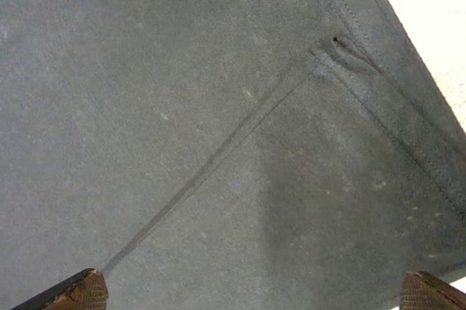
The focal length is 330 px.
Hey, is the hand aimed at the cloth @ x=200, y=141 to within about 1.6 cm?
No

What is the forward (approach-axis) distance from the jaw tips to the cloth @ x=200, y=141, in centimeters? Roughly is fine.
Around 13 cm

